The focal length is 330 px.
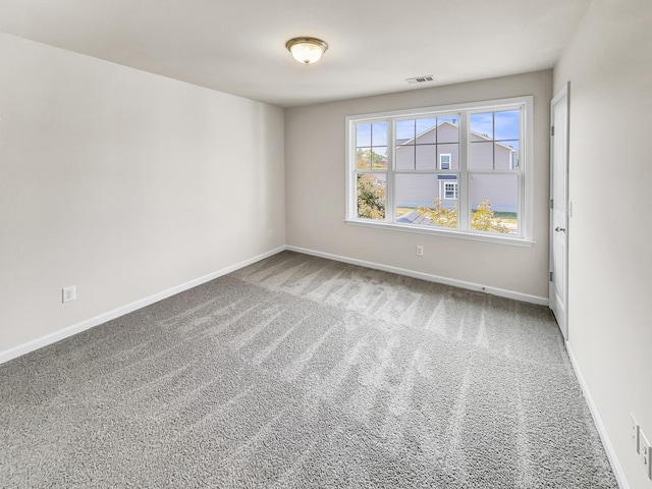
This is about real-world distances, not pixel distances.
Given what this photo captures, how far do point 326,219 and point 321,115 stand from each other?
63.2 inches

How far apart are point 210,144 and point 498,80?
11.4ft

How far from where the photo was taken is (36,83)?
261cm

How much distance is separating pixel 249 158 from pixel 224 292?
209 cm

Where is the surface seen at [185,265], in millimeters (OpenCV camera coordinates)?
(-1737, 259, 4094)

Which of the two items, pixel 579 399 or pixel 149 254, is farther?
pixel 149 254

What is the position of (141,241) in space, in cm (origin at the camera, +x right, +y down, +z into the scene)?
(-198, -3, 354)

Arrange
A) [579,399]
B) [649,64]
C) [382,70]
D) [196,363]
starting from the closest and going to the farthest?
[649,64] < [579,399] < [196,363] < [382,70]

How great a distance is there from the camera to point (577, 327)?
7.85 ft

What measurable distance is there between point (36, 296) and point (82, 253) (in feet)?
1.59

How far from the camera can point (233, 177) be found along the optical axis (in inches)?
185

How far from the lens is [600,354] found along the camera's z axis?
184 centimetres

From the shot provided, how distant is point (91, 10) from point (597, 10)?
3118 mm

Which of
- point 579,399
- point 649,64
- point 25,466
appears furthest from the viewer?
point 579,399

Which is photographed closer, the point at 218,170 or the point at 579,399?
the point at 579,399

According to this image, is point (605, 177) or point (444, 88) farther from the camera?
point (444, 88)

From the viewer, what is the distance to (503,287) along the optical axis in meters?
3.82

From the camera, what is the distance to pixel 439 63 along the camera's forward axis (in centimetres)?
318

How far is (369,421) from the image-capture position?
6.30 feet

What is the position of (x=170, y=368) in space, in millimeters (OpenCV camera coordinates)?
(-1157, 922, 2459)

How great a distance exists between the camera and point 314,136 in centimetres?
523

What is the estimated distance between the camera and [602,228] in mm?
1838

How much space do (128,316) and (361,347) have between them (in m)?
2.37
